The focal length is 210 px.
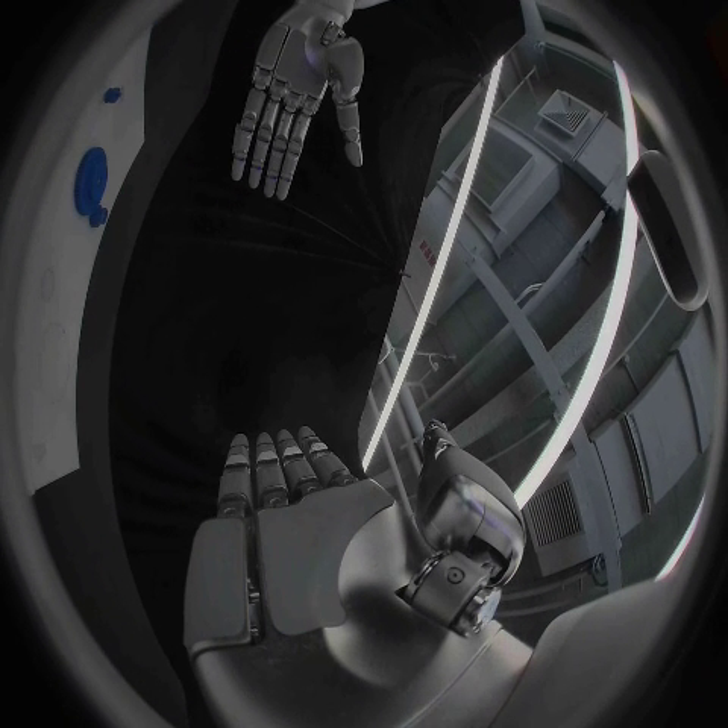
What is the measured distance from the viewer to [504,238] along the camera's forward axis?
5.326ft

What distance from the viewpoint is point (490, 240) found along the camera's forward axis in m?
1.702
